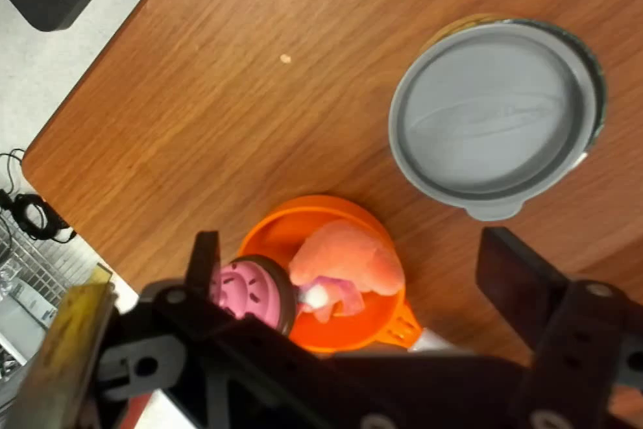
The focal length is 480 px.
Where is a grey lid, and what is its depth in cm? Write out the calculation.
Position in the image: (495, 106)
Edges: (433, 45), (550, 185)
Size in the image = √((550 - 433)² + (185 - 45)²) = 182 px
Physical size ≈ 6.5 cm
Distance = focal length · physical size / size in the image = 480 · 6.5 / 182 = 17.1 cm
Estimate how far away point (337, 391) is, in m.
0.076
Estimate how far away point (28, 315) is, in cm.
128.0
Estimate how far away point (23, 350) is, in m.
1.191
